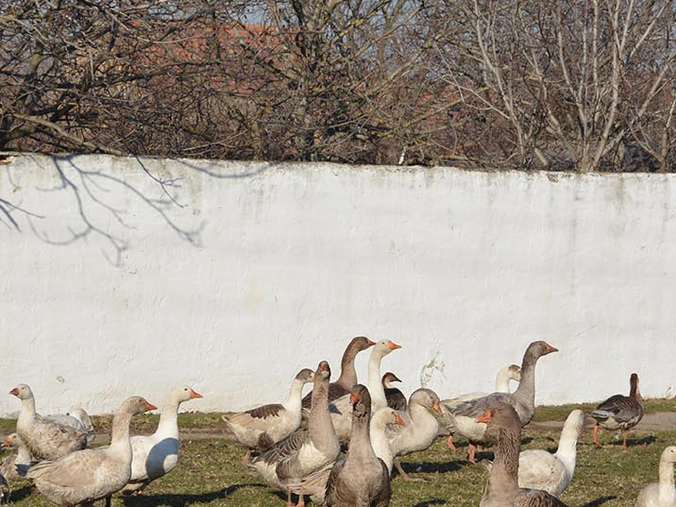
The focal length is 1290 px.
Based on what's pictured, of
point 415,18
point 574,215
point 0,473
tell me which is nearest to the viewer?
point 0,473

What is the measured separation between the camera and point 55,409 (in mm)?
14950

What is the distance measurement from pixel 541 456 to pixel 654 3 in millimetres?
11255

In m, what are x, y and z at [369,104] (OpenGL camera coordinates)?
(0.47, 2.25, -19.51)

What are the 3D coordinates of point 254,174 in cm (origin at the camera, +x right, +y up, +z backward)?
(-103, 98, -1587)

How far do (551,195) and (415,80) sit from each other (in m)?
4.82

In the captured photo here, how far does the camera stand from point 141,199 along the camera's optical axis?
1533cm

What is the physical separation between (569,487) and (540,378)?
5.27 meters

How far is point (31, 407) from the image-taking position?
1207 cm

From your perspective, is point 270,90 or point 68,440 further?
point 270,90

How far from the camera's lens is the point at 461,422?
13024 millimetres

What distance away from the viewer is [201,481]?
12012 millimetres

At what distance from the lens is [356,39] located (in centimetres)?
2047

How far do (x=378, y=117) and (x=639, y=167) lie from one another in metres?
4.63

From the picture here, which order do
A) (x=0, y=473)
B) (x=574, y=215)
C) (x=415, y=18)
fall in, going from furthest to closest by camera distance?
(x=415, y=18) > (x=574, y=215) > (x=0, y=473)

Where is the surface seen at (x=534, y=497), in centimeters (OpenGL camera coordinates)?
(134, -165, -874)

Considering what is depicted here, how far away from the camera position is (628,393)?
17982 mm

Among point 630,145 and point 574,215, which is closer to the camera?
point 574,215

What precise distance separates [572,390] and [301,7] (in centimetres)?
685

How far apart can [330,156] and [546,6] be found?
14.0ft

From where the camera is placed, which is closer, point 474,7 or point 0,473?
point 0,473

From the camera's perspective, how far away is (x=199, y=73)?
18.4m

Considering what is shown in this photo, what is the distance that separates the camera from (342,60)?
19307 mm
